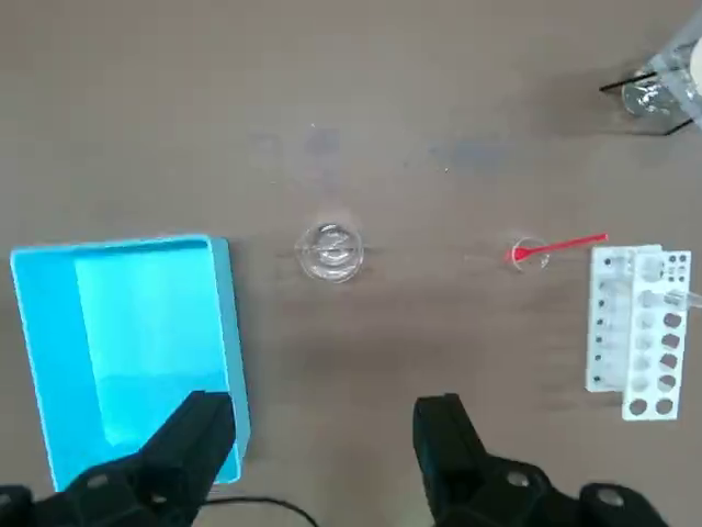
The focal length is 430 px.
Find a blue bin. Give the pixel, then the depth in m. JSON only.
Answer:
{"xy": [125, 351], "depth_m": 0.623}

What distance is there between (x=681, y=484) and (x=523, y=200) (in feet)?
1.717

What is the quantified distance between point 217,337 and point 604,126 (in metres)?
0.627

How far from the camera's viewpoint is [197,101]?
57.5 cm

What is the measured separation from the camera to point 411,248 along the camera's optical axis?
1.994 ft

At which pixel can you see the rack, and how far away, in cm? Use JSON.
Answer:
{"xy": [641, 334], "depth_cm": 53.1}

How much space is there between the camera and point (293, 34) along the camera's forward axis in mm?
565

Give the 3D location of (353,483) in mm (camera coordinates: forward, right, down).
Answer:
(659, -1, 336)

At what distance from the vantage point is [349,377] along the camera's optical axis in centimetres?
63.4

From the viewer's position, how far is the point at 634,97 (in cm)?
57.0

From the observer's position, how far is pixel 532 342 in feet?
2.069

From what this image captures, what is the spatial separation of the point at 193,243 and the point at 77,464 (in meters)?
0.344

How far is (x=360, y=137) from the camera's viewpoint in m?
0.585

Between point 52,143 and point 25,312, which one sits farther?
point 52,143

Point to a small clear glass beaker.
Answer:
(328, 250)

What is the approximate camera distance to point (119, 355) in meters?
0.623

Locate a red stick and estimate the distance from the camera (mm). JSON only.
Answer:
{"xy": [529, 253], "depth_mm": 607}

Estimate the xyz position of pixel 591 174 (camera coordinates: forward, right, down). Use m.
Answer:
(0.596, 0.336, -0.133)

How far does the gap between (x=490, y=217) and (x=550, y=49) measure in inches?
9.40

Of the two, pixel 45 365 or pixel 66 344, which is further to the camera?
pixel 66 344

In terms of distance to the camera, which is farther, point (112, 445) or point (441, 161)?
point (112, 445)
